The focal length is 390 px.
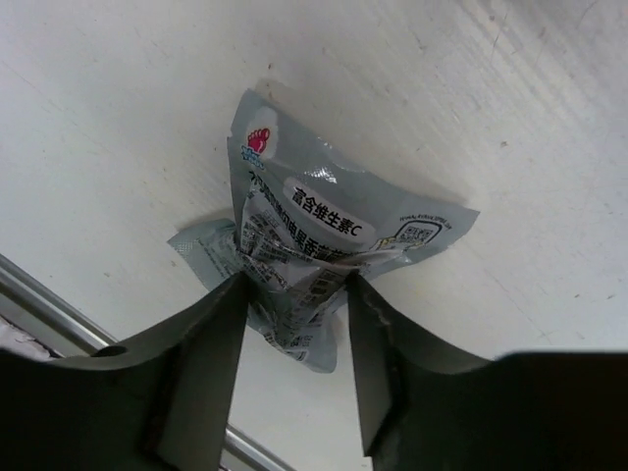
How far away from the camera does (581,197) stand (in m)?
0.12

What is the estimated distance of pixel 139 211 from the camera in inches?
6.09

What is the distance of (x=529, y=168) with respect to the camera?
0.383 ft

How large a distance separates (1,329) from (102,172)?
13.2cm

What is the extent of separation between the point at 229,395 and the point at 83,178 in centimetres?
10.4

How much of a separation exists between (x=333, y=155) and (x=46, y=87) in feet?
0.35

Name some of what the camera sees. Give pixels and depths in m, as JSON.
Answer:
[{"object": "crumpled silver packet", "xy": [314, 230], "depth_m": 0.122}]

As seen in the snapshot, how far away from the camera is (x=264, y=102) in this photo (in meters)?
0.12

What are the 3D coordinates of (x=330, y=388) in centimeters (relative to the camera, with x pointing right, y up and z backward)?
(0.8, -7.1, -18.5)

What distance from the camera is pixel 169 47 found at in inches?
4.73

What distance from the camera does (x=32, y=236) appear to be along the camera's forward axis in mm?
175

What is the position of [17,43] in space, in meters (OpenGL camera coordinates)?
(-0.101, 0.067, -0.130)

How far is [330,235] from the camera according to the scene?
12.2cm

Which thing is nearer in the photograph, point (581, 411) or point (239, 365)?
point (581, 411)

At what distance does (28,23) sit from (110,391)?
0.14 meters

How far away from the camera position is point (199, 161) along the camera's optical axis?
0.14 metres

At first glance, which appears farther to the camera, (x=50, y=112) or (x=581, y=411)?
(x=50, y=112)

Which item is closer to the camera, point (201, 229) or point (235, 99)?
point (235, 99)
